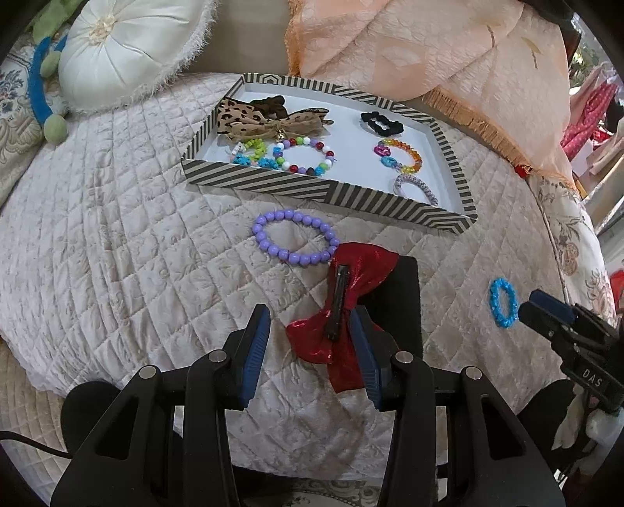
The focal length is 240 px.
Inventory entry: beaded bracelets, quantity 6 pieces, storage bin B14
Query: The striped tray at (323, 187) is how far from the camera?
Result: 21.7 cm
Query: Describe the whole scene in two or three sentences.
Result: A pale quilted cover is spread out beneath black gripper jaws with blue tips. A shallow box with a striped rim holds a spotted bow and several bracelets, while a purple bracelet, a shiny red bow and a blue bracelet lie outside it. A round white cushion and a peach-coloured fringed cloth are at the back.
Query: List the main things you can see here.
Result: Beaded bracelets, bows, shallow box, quilted cover, round cushion, black grippers
Query: Find the depth of the point at (397, 296).
Result: 16.9 cm
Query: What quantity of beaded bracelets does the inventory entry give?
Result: The entry gives a quantity of 6 pieces.
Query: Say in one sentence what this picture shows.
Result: Robot grippers are over a quilted bed cover where bracelets and hair accessories are laid out, some of them in a shallow box.
